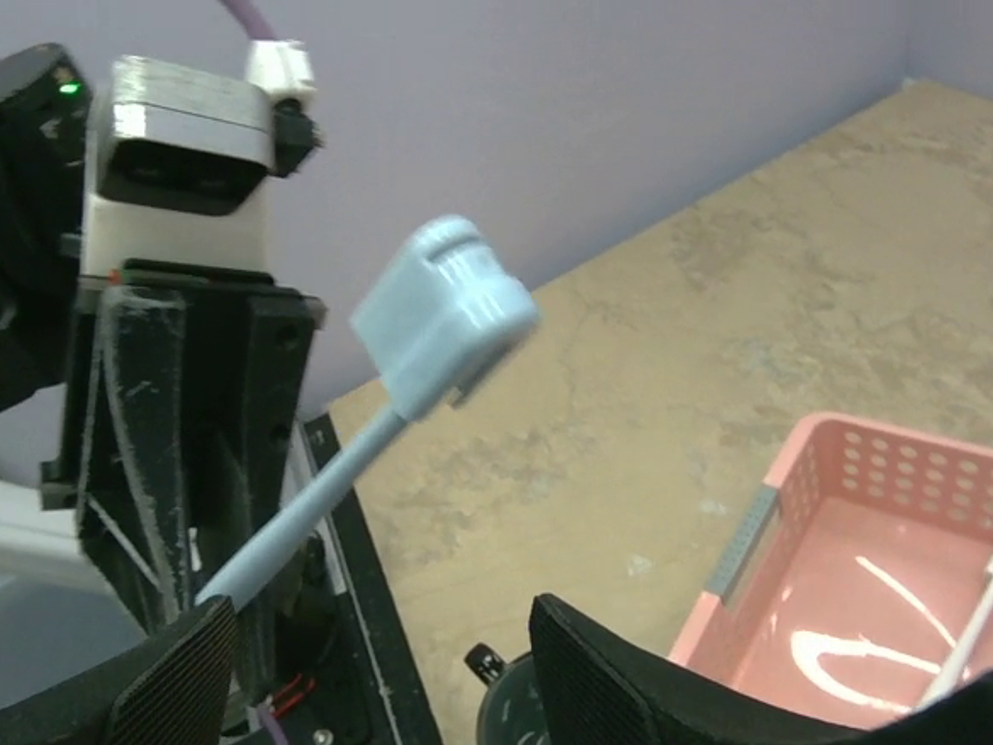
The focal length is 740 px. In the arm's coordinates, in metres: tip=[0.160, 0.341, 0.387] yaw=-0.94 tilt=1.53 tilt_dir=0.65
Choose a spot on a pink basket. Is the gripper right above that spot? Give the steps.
Pink basket: pixel (849, 577)
Going straight down, the gripper lands: below the picture
Error right in the picture ≈ 0.166 m
Error up in the picture ≈ 0.177 m
Picture right, in the arm's axes = (cos(yaw), sin(yaw)) = (cos(-0.94), sin(-0.94)) = (0.590, -0.808)
Picture up, in the arm's axes = (-sin(yaw), cos(yaw)) = (0.808, 0.590)
Move = error right · picture right + error up · picture up = 0.166 · (0.590, -0.808) + 0.177 · (0.808, 0.590) = (0.241, -0.030) m
Target = tip + move = (0.160, 0.341) + (0.241, -0.030) = (0.401, 0.311) m
Distance to move = √(0.241² + (-0.030)²) = 0.243 m
Lined up (within 0.02 m)? 0.243 ≥ 0.02, so no
